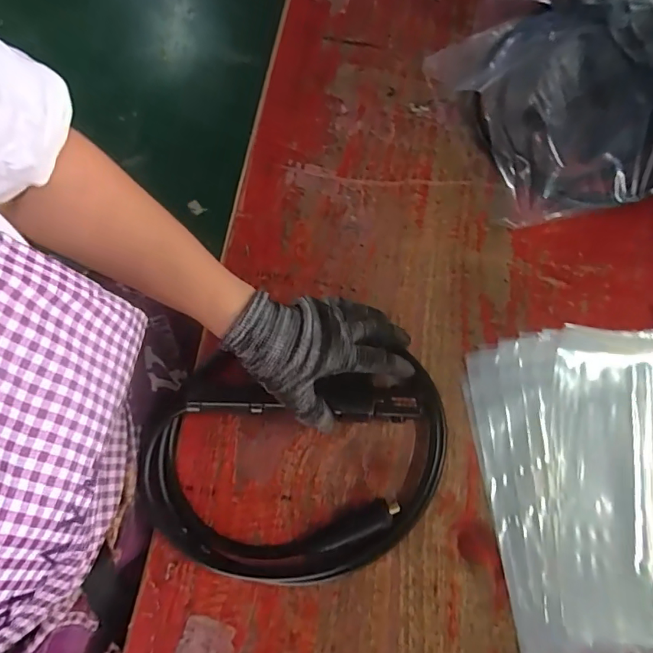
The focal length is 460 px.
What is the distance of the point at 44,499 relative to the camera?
0.772ft

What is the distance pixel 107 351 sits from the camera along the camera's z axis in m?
0.28

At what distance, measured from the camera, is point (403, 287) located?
1.471 ft

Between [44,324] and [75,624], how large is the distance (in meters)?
0.26

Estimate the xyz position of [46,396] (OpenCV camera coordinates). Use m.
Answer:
(-0.141, 0.036, 0.243)

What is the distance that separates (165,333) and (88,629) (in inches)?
10.35

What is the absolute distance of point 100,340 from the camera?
280mm

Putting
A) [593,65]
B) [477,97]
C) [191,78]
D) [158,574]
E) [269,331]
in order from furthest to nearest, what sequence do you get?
[191,78] → [593,65] → [477,97] → [158,574] → [269,331]

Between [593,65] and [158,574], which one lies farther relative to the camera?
[593,65]

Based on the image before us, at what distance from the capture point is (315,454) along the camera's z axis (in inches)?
15.98

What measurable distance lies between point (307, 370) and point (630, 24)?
1.719ft

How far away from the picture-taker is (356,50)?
0.53 m

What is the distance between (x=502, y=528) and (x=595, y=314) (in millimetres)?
226

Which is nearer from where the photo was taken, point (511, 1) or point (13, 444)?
point (13, 444)

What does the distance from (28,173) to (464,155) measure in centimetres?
40.3

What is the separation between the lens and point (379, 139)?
19.36 inches

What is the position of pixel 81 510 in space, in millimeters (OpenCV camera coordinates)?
(-132, 100, 260)

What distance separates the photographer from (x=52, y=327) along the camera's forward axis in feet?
0.82

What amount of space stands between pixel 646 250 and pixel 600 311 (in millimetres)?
88

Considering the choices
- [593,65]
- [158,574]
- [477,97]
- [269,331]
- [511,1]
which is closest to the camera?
[269,331]

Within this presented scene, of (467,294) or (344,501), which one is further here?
(467,294)

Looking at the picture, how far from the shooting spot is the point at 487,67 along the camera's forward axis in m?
0.48

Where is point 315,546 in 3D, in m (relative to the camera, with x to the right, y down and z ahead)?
(-0.008, 0.181, 0.380)
